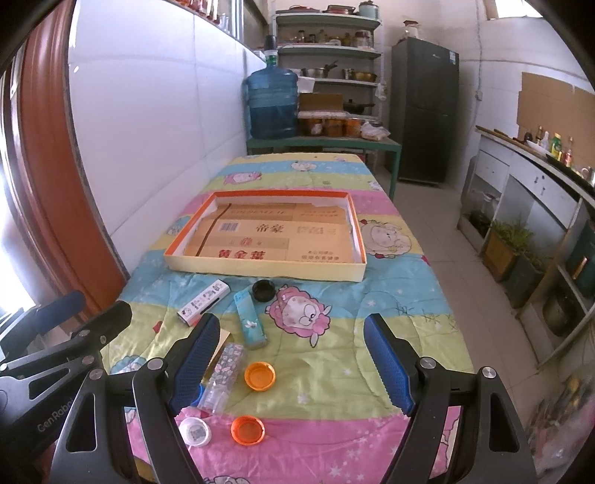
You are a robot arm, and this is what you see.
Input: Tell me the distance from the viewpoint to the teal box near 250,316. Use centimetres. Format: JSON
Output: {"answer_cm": 25.8}
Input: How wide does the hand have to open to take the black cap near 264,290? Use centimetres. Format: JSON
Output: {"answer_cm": 3.2}
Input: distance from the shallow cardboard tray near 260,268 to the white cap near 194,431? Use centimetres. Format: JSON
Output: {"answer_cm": 22.0}
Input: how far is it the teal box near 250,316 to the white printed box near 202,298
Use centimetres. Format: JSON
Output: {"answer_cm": 7.4}
